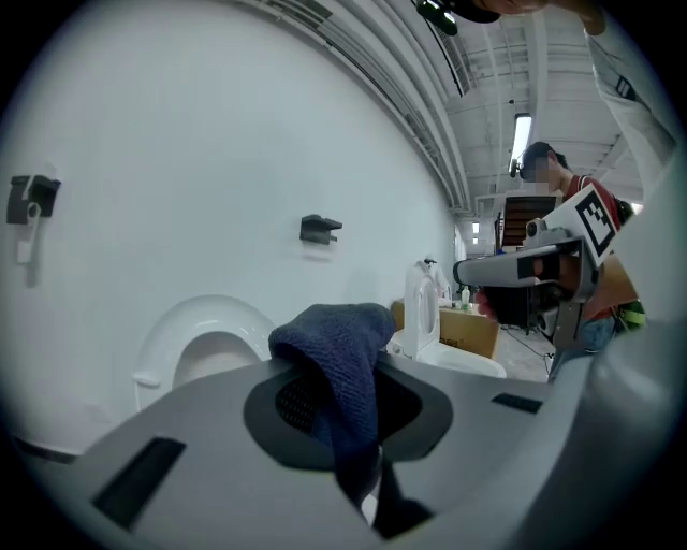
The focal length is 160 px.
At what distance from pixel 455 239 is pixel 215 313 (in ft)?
17.987

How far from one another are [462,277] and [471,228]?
6350mm

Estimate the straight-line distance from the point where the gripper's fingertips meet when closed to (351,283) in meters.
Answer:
0.830

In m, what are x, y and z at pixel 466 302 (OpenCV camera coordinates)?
(0.971, 0.239, 1.097)

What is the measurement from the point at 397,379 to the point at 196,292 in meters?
0.591

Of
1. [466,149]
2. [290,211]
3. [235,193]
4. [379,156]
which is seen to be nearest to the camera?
[235,193]

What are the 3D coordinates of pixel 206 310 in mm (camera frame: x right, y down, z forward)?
(-246, 70, 236)

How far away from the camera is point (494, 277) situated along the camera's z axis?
0.116 meters

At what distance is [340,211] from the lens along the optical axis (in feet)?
2.797

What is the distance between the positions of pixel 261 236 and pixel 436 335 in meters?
1.168

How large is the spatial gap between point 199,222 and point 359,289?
85.0cm

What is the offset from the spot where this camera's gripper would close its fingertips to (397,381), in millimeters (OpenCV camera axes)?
(18, -1, -43)

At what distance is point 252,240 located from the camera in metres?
0.535

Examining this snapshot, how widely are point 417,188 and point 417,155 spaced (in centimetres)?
61.3

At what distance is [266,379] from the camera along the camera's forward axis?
0.064 metres

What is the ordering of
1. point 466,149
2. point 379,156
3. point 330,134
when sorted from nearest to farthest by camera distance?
1. point 330,134
2. point 379,156
3. point 466,149

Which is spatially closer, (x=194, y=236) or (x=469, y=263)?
(x=469, y=263)

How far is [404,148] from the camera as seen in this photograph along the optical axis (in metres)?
1.522

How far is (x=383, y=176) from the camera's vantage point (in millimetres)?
1188

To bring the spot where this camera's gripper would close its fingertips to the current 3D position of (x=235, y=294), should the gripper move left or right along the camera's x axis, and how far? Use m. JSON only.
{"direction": "left", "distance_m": 0.380}

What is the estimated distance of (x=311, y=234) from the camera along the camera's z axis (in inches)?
27.75

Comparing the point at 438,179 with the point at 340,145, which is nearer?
the point at 340,145

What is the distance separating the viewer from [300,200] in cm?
66.8

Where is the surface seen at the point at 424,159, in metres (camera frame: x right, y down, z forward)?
(1.231, -1.723, 2.034)

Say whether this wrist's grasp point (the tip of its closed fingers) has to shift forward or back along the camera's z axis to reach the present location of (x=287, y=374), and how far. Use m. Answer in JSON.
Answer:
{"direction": "back", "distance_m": 0.039}

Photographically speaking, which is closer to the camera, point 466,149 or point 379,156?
point 379,156

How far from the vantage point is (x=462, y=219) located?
433.3 cm
